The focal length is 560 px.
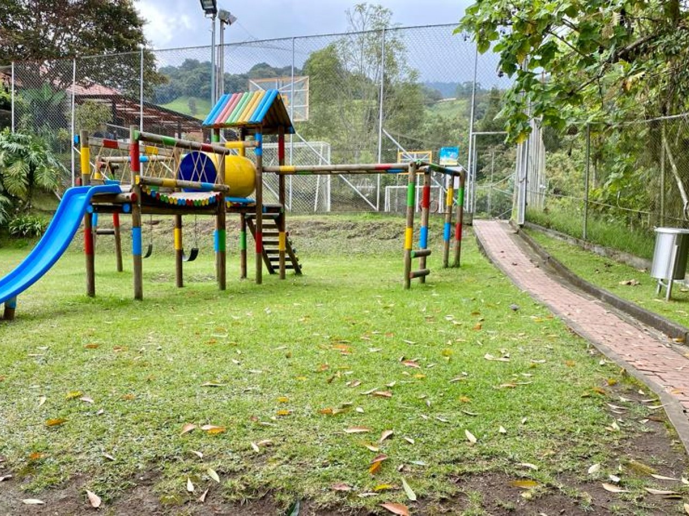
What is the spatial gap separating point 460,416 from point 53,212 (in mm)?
15793

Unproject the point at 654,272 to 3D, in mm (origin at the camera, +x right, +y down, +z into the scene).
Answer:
(3513, 164, 6649)

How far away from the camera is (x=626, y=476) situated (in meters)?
2.46

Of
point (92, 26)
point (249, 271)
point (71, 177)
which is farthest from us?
point (92, 26)

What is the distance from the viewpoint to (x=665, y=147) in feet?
25.9

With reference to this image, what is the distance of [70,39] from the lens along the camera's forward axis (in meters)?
23.2

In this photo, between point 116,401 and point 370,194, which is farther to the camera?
point 370,194

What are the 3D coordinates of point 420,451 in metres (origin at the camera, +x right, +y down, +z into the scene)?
(0.34, 0.88, 2.57)

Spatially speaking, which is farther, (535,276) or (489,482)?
(535,276)

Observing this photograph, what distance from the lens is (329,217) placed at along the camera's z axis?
47.6 feet

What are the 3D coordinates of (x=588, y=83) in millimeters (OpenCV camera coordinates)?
(2975, -2146, 7113)

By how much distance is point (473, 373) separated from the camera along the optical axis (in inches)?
147

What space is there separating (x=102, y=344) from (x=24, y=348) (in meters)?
0.55

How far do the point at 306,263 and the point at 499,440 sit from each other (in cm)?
900

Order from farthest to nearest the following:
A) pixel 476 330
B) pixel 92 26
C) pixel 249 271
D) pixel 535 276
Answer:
pixel 92 26 → pixel 249 271 → pixel 535 276 → pixel 476 330

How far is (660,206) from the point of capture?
8320 mm

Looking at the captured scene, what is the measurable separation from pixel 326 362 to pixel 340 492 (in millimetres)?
1701

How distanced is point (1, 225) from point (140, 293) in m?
10.4

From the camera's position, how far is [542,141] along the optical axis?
545 inches

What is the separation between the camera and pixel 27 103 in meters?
16.4

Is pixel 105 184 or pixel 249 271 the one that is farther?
pixel 249 271

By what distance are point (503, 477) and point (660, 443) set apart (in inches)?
38.0

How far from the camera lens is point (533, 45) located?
6495mm
